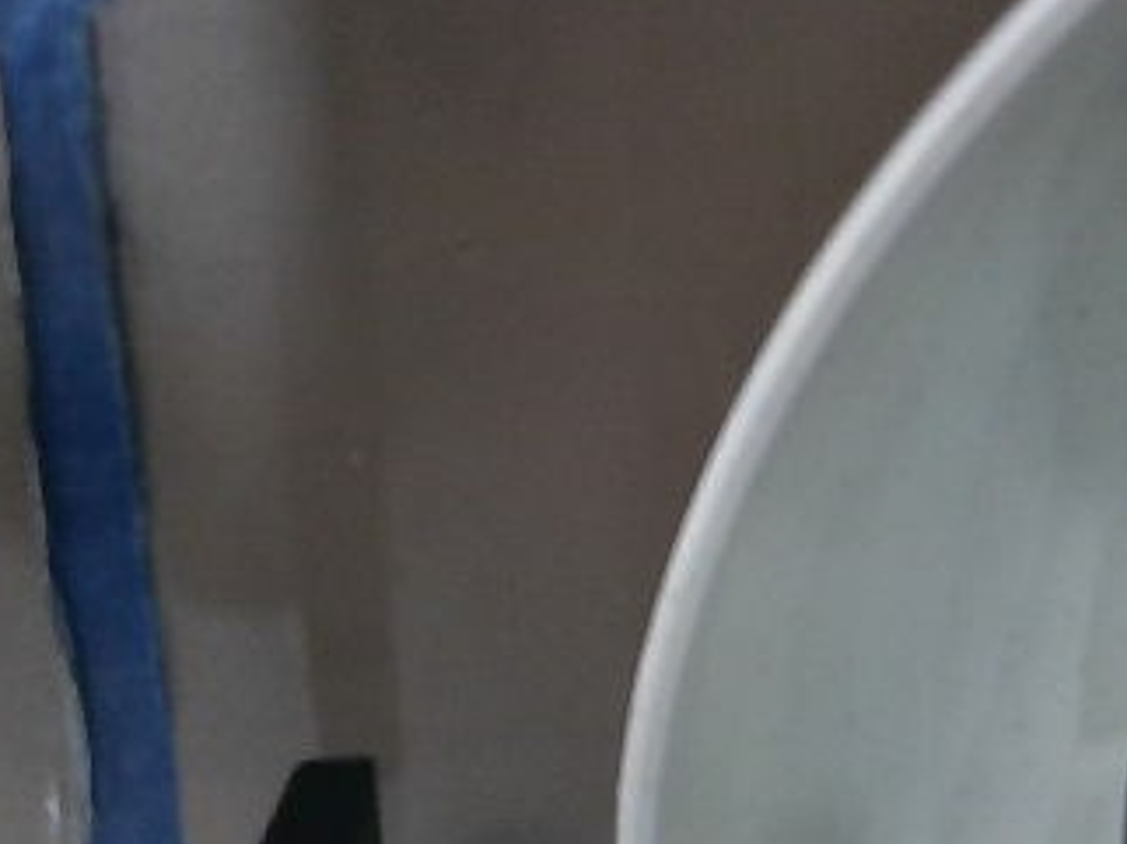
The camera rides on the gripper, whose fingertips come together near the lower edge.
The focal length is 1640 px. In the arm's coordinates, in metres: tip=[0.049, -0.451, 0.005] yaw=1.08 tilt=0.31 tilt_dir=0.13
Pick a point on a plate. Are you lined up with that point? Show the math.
Plate: at (960, 747)
Where the gripper would land: (740, 782)
Error right in the picture ≈ 0.023 m
Error up in the picture ≈ -0.001 m
Picture right, in the arm's axes = (cos(yaw), sin(yaw)) = (cos(1.08), sin(1.08)) = (0.471, 0.882)
Picture up, in the arm's axes = (-sin(yaw), cos(yaw)) = (-0.882, 0.471)
Move = error right × picture right + error up × picture up = 0.023 × (0.471, 0.882) + (-0.001) × (-0.882, 0.471) = (0.012, 0.020) m
Target = tip + move = (0.049, -0.451) + (0.012, 0.020) = (0.061, -0.431) m
Length of the move = √(0.012² + 0.020²) = 0.023 m
Lined up (within 0.02 m)? 0.023 ≥ 0.02, so no
